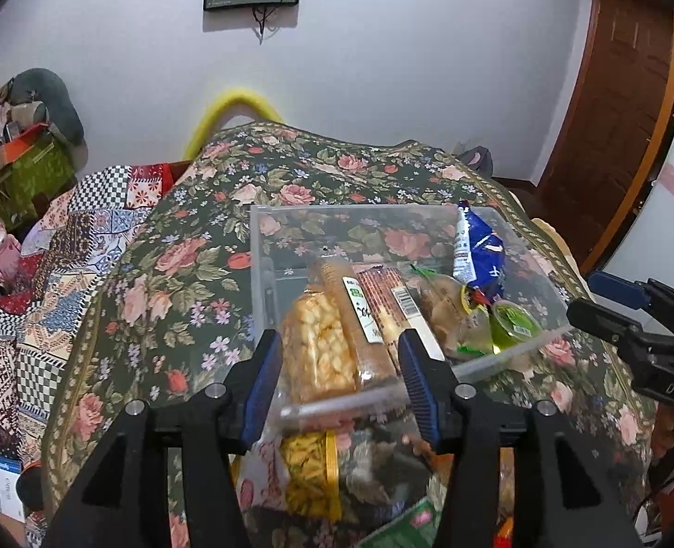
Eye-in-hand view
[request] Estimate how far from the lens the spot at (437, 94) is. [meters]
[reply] About 1.244 m.
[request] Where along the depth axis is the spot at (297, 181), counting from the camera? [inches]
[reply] About 15.4 in.
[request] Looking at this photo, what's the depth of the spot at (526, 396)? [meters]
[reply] About 0.201 m.
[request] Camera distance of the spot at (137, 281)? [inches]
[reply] About 10.4 in.
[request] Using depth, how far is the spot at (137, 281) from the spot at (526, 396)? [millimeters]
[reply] About 412 mm.
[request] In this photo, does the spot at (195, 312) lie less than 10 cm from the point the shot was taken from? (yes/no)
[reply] No.
